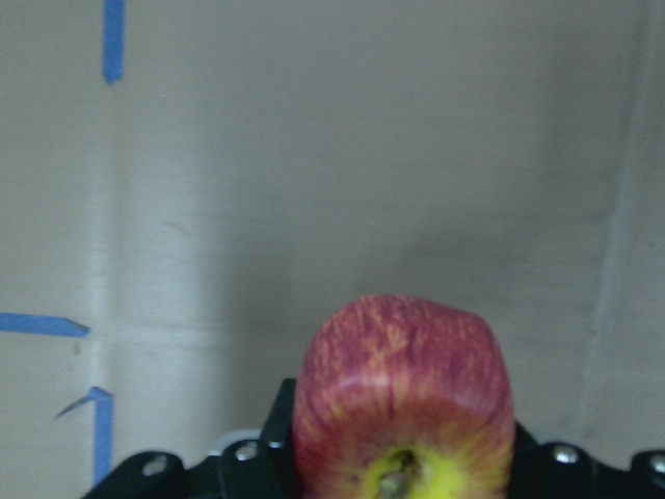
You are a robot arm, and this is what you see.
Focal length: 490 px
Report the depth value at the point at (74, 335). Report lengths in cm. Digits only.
25.1

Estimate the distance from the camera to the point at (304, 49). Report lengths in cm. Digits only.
22.0

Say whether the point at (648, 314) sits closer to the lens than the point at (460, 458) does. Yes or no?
No.

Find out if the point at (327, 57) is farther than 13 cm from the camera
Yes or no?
Yes.

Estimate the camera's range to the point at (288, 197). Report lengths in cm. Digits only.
23.3

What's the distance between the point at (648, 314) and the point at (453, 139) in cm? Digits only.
12.8

